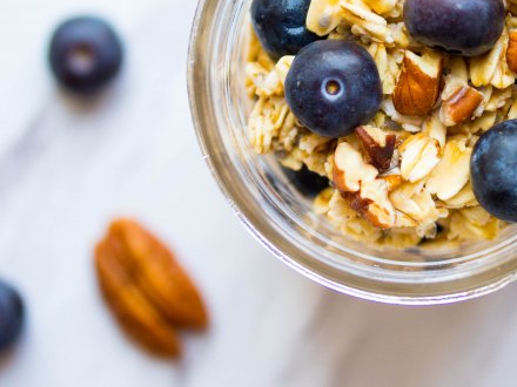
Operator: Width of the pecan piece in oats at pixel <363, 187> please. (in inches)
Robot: 0.4 inches
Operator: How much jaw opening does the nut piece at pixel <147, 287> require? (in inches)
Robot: 0.7 inches
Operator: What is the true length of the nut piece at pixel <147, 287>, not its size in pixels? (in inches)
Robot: 1.2 inches
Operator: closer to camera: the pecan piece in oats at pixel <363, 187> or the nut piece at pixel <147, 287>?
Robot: the pecan piece in oats
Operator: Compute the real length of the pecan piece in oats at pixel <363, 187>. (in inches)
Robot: 0.6 inches
